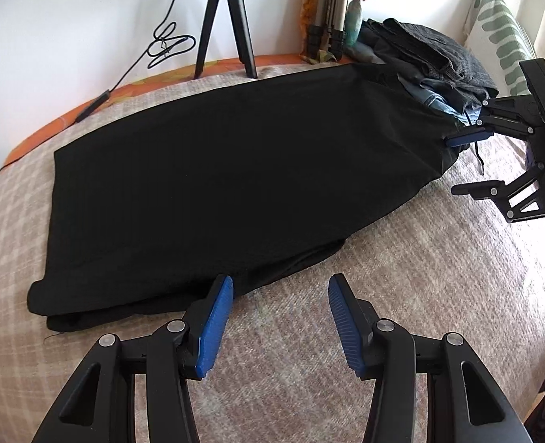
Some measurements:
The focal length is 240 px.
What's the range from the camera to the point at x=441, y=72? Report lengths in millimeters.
256 millimeters.
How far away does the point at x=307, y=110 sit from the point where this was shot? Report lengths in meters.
0.228 meters.
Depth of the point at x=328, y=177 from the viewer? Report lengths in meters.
0.177 meters.
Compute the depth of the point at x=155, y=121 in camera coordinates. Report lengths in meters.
0.210 meters.
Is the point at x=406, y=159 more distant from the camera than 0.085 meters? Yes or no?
Yes.
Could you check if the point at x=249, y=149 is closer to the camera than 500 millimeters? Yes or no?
Yes.
